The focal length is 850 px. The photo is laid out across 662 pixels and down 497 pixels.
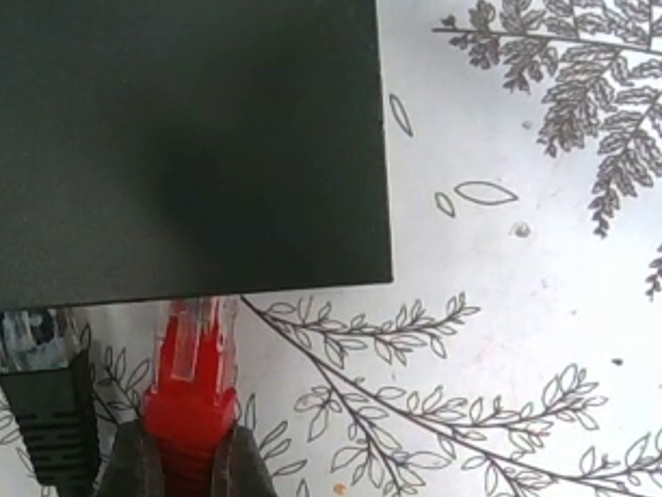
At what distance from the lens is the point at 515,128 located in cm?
13.7

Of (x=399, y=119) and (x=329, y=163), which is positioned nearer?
(x=329, y=163)

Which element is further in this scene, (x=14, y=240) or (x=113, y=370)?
(x=113, y=370)

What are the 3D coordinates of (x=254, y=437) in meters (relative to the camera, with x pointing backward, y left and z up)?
(-0.136, 0.012, -0.031)

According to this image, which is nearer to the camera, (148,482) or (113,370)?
(148,482)

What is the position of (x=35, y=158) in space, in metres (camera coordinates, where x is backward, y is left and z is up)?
(-0.113, 0.040, 0.012)

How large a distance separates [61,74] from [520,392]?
0.291 ft

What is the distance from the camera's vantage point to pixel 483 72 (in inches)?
5.33

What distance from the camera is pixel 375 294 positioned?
14.3cm

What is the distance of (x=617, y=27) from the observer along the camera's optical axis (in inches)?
5.27

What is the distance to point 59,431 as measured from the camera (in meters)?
0.14

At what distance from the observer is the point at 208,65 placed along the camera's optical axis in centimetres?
11.1

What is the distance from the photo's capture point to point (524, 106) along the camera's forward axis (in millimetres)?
136

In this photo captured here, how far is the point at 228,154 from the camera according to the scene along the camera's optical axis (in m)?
0.11

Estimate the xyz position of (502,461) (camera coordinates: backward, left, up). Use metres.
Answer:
(-0.148, -0.029, -0.037)

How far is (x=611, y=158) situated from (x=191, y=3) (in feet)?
0.22

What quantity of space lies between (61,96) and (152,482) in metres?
0.05

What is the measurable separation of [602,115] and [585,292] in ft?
0.09

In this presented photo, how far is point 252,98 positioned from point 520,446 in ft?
0.25

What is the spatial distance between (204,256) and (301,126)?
0.02 meters

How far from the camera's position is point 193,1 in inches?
4.32
